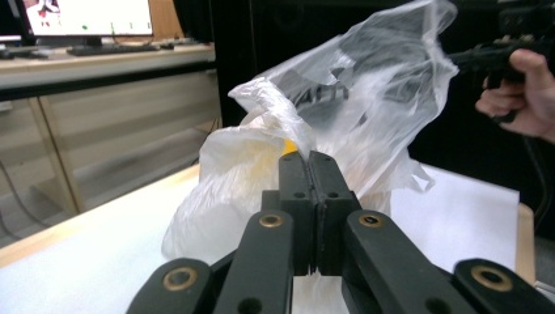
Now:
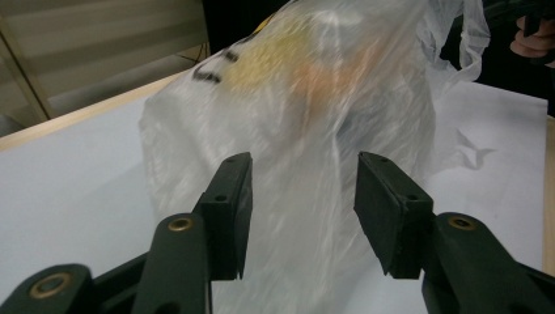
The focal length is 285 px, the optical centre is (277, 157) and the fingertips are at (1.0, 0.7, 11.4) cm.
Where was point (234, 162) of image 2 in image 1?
[259, 289]
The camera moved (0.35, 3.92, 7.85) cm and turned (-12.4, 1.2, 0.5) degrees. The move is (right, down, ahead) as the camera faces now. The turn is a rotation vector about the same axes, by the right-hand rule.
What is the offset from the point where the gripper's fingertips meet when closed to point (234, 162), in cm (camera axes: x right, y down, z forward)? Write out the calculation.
Same point in image 1: (259, 289)
Lens distortion: small
With the camera's turn undone = (259, 289) rotated by (12.4, -1.2, -0.5) degrees = (255, 220)
Shift in y = 220 − 162 = 58 px
Pixels from centre = 220 − 157 = 63 px
Depth = (focal length × move down − pixels from centre × move ahead) / shift = (285 × 3.92 − 63 × 7.85) / 58 = (1117.2 − 494.55) / 58 = 622.65 / 58 = 10.7 cm
Right of the camera = (x − centre x) × depth / focal length = (234 − 277) × 10.7 / 285 = -1.6 cm
Down from the camera = (y − centre y) × depth / focal length = (162 − 157) × 10.7 / 285 = 0.2 cm
Offset = (right, down, depth) − fingertips = (-1.6, 0.2, 10.7) − (1.0, 0.7, 11.4) = (-2.6, -0.5, -0.7) cm
Would closing now pinch that exact spot? maybe
